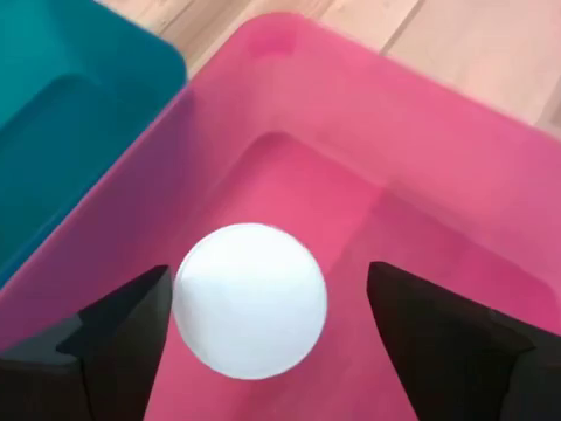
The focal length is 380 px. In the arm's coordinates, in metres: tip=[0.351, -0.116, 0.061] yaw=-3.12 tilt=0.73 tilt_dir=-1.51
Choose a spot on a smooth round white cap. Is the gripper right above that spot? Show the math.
Smooth round white cap: at (250, 301)
Going straight down, the gripper lands at: (267, 280)
Offset right in the image: about -0.005 m
Offset up in the image: about -0.006 m
Image right, in the arm's axes = (cos(yaw), sin(yaw)) = (cos(-3.12), sin(-3.12)) = (-1.000, -0.022)
Image up, in the arm's axes = (-sin(yaw), cos(yaw)) = (0.022, -1.000)
Move = offset right * image right + offset up * image up = -0.005 * (-1.000, -0.022) + (-0.006) * (0.022, -1.000) = (0.005, 0.006) m
Target = tip + move = (0.351, -0.116) + (0.005, 0.006) = (0.356, -0.110) m
Length of the move = sqrt(0.005^2 + 0.006^2) = 0.008 m
Lined up (within 0.02 m)? 0.008 < 0.02, so yes
